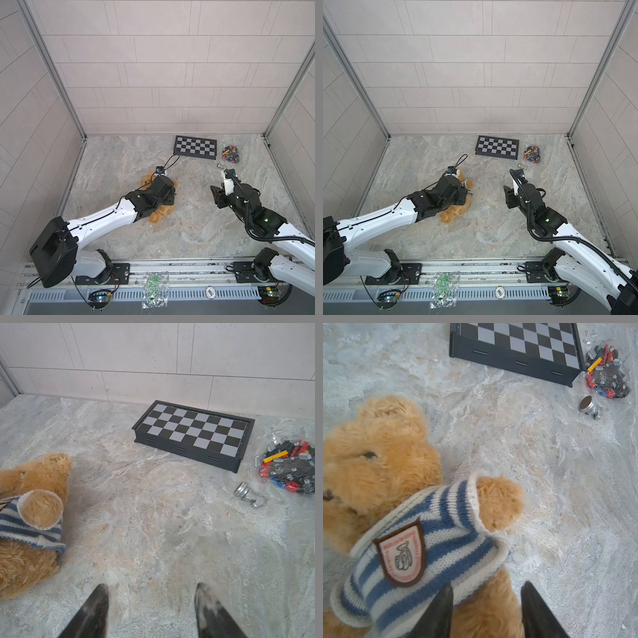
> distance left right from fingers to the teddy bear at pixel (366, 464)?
The horizontal offset in the image from the tool tip to the teddy bear at pixel (366, 464) is 8.6 cm left.
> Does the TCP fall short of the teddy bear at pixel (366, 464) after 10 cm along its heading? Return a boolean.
false
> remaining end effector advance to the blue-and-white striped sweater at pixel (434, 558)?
Counting only the direction the gripper points, the blue-and-white striped sweater at pixel (434, 558) is ahead of the jaw tips by 2.4 cm.
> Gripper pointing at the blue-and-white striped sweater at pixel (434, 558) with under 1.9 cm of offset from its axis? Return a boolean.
false
